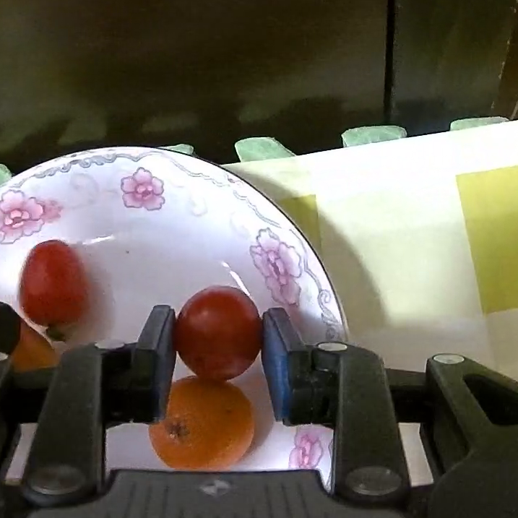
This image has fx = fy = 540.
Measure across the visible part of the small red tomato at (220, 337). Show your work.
Physical size: about 2.6 cm
Endpoints: (197, 292), (239, 375)
Size in pixels = sqrt((239 - 197)^2 + (375 - 292)^2) = 93 px
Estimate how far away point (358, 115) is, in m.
0.223
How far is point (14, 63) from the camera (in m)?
0.214
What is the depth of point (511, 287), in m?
0.175
